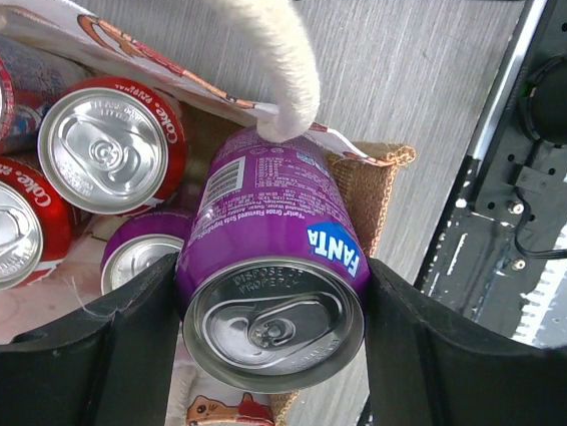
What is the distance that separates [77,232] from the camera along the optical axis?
7.84 inches

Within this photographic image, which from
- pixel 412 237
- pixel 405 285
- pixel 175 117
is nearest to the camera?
pixel 405 285

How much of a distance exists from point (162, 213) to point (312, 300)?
0.342ft

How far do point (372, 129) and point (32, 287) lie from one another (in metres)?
0.251

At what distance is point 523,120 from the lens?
0.303 metres

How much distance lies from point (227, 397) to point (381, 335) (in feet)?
0.314

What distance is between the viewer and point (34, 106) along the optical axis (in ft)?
0.535

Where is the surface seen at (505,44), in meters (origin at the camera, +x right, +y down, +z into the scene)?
(0.170, -0.129, 0.302)

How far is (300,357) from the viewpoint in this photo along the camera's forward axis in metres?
0.124

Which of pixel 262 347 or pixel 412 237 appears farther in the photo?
pixel 412 237

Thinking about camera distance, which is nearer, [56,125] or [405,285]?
[405,285]

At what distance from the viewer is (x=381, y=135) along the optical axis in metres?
0.304

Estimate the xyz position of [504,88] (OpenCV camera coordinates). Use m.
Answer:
(0.173, -0.097, 0.310)

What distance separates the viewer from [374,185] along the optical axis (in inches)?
5.88

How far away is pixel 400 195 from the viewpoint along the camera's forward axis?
0.318m

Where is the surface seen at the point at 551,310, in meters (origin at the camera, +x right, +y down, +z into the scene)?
(0.250, 0.091, 0.365)

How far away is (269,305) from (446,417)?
5.5 cm

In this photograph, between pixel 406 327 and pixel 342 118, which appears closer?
pixel 406 327

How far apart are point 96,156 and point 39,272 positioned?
0.063 metres

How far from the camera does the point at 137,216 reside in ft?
0.612

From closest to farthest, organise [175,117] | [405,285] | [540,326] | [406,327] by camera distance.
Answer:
[406,327] → [405,285] → [175,117] → [540,326]

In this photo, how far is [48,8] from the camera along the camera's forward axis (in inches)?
5.13

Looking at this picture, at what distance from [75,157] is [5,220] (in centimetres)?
4.1
